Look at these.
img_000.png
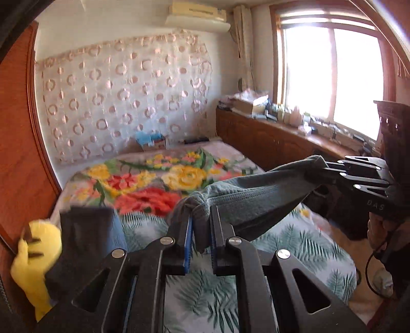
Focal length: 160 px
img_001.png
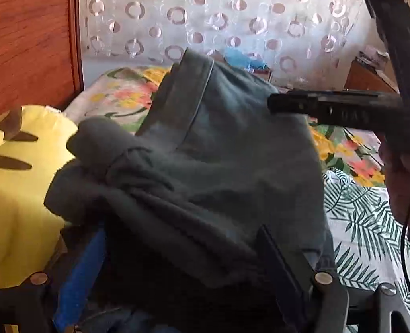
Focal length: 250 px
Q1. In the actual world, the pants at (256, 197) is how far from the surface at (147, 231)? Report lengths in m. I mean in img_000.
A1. 0.323m

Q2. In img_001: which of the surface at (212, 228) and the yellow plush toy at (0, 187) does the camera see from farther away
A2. The yellow plush toy at (0, 187) is deeper.

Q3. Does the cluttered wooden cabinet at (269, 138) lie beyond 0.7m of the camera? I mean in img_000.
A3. Yes

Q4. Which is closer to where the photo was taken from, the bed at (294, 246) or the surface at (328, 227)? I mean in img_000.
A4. Pretty sure it's the bed at (294, 246).

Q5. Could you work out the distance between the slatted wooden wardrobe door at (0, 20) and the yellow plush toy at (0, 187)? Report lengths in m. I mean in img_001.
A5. Best guess: 0.479m.

